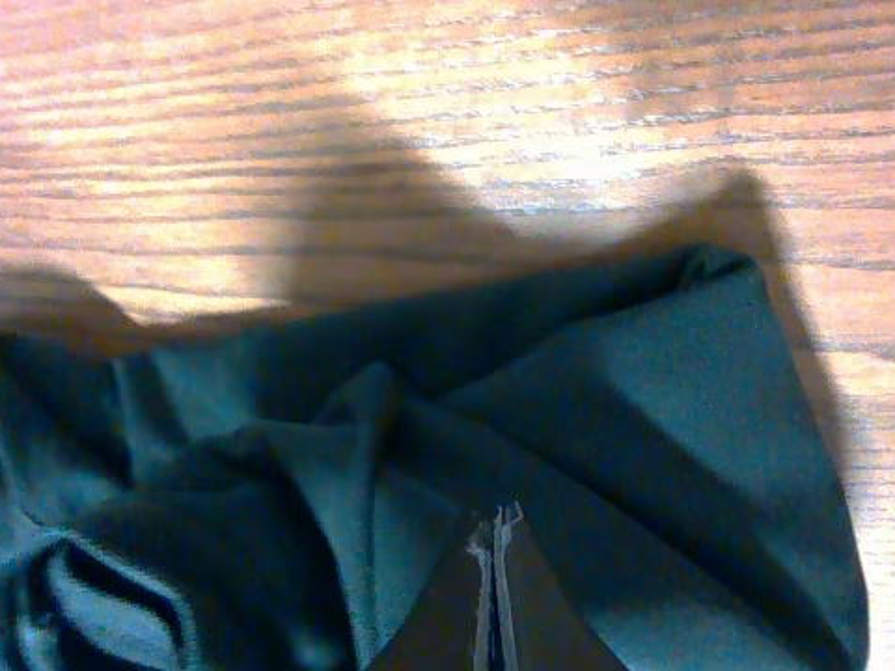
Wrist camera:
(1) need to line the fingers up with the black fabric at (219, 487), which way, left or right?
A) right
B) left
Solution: B) left
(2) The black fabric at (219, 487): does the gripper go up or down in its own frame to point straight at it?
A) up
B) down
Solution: B) down
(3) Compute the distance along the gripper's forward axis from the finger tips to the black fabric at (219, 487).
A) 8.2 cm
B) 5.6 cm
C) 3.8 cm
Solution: B) 5.6 cm
